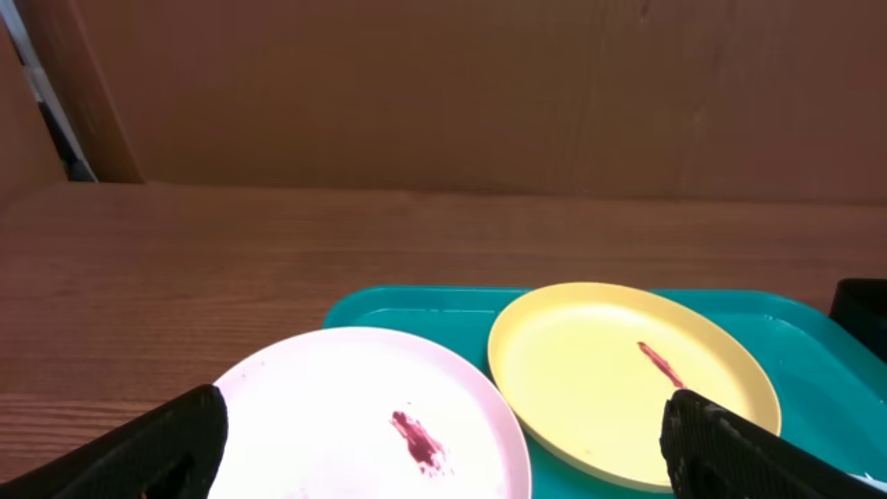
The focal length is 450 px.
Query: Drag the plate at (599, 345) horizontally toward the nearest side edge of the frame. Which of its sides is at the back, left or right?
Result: Left
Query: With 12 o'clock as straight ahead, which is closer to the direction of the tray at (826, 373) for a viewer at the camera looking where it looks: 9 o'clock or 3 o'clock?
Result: 3 o'clock
